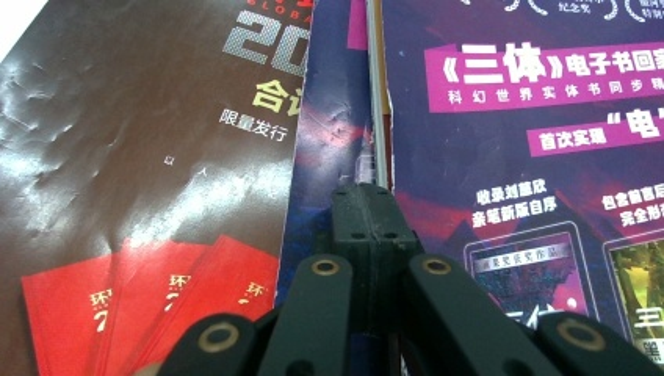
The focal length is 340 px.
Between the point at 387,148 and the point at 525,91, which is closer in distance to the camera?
the point at 387,148

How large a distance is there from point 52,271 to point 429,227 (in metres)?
0.116

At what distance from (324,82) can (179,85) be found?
54 mm

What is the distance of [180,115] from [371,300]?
0.094 metres

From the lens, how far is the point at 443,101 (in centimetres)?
11.7

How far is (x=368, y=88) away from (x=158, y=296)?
3.74 inches

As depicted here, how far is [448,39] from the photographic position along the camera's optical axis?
0.409 feet

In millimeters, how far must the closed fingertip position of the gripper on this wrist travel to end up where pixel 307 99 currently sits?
45

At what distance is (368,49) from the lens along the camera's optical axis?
0.117 meters

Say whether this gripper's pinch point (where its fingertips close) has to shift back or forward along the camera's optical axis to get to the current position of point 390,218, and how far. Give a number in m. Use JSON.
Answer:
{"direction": "back", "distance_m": 0.029}

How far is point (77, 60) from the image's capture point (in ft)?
0.407

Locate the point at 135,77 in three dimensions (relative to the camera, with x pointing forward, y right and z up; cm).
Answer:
(12.5, -7.3, 4.1)

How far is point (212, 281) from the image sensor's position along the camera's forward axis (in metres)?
0.108

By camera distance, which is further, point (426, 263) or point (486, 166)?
point (486, 166)

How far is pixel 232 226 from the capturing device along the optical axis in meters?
0.113

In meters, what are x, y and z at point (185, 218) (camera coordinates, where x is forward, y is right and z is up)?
(0.113, -0.048, -0.010)

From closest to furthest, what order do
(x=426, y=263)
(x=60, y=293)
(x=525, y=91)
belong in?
(x=426, y=263)
(x=60, y=293)
(x=525, y=91)

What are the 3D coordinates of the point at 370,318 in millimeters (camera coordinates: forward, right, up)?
(79, 9, -30)

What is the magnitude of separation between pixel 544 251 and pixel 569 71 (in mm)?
83

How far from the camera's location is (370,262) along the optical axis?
0.252 feet

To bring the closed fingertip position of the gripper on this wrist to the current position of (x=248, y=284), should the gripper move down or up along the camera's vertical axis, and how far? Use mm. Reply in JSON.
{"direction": "down", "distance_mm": 23}

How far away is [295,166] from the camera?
0.397ft

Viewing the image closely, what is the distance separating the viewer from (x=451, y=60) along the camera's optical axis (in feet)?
0.401

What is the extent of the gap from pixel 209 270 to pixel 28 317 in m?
0.053

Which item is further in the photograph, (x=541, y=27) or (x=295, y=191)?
(x=541, y=27)

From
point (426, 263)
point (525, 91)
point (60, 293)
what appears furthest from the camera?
point (525, 91)

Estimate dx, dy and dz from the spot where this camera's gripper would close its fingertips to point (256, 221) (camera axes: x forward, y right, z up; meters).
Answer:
(0.001, -0.035, -0.004)
